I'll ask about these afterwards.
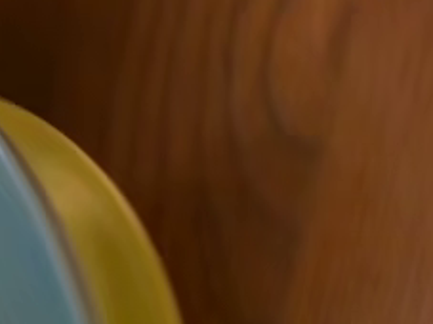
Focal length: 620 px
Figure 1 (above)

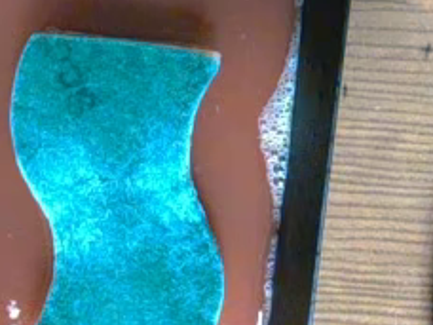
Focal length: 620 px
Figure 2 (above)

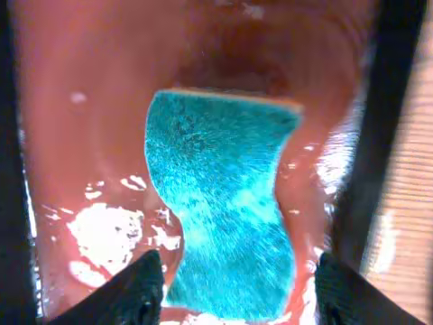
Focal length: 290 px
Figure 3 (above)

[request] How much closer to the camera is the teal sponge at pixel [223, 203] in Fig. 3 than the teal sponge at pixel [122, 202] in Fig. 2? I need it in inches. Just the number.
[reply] 3.0
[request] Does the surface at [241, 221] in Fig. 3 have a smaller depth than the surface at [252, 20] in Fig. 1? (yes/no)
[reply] yes
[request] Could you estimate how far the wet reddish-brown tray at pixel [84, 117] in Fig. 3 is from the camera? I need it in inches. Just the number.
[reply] 6.3
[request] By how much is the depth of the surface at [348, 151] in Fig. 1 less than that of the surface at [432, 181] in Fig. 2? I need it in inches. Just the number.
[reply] 3.6
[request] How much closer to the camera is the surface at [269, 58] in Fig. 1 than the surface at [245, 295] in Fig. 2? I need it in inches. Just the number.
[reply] 2.8
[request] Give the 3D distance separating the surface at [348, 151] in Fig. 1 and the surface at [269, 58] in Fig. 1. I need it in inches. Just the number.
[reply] 1.3
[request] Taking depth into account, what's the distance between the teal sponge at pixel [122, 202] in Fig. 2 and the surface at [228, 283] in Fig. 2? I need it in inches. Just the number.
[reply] 2.5
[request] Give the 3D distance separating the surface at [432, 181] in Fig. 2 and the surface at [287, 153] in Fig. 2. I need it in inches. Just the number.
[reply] 2.5
